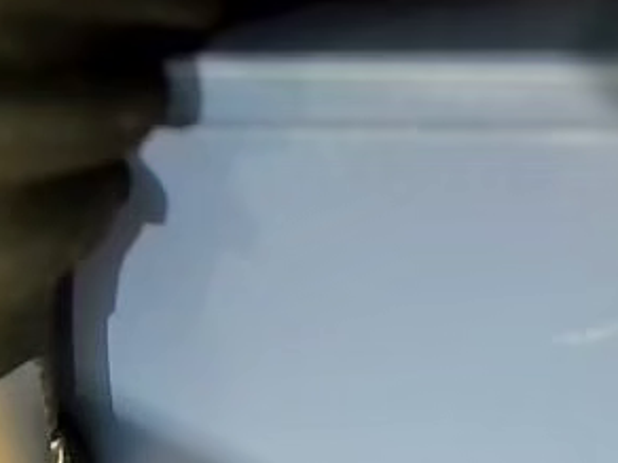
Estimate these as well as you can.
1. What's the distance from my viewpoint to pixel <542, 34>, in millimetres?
61 millimetres
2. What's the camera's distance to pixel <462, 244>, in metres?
0.063 metres
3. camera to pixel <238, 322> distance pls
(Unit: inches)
2.9 inches
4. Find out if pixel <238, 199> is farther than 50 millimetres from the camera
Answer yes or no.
Yes
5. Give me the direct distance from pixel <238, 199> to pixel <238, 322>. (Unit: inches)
0.6 inches
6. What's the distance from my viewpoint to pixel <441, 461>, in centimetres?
6.9 centimetres
